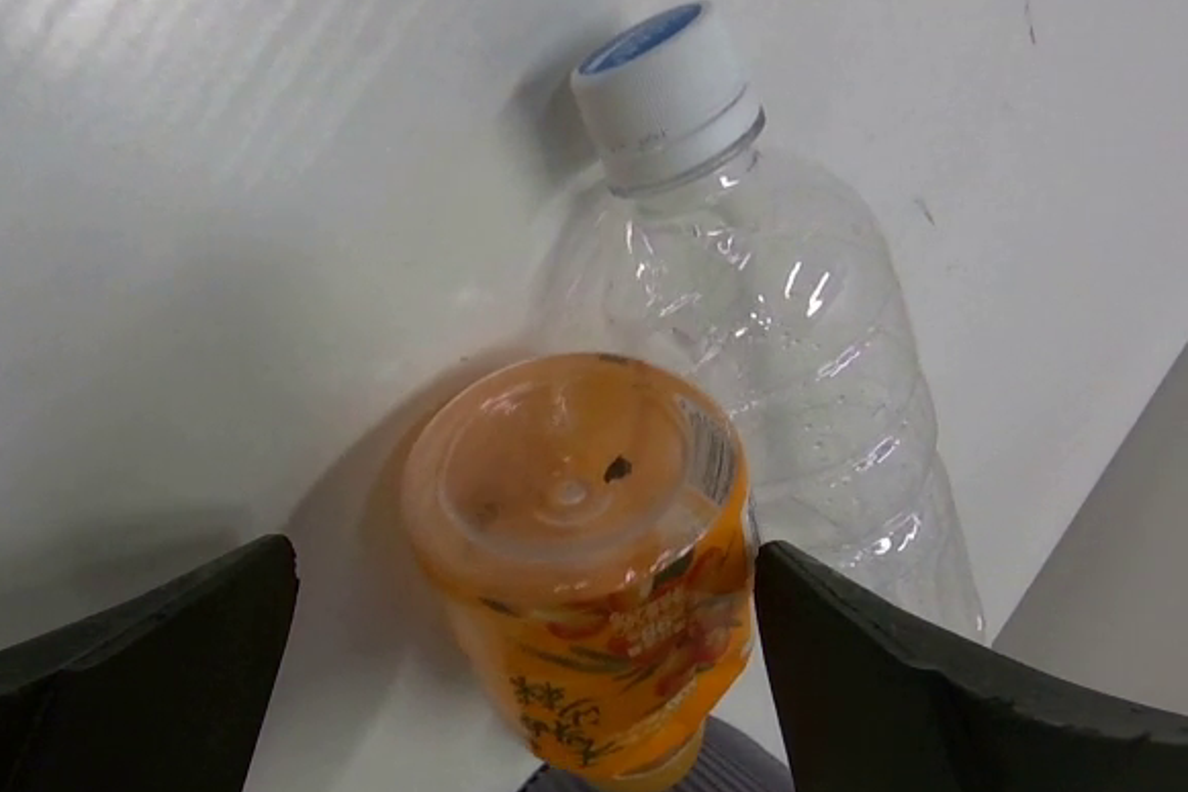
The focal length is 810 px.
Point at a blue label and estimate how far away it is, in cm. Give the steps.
Pixel: (663, 27)
Endpoints: (581, 73), (700, 5)
Apparent span = √((700 − 581)² + (73 − 5)²) = 137 px
True span ≈ 2.4 cm
Distance = focal length × true span ÷ apparent span = 810 × 2.4 ÷ 137 = 14.2 cm
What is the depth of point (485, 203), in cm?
16.0
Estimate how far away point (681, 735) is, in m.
0.159
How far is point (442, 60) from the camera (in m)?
0.143
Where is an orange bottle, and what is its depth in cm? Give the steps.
Pixel: (577, 494)
Endpoints: (459, 638), (747, 501)
Apparent span = √((747 − 459)² + (638 − 501)²) = 319 px
True span ≈ 5.6 cm
Distance = focal length × true span ÷ apparent span = 810 × 5.6 ÷ 319 = 14.2 cm
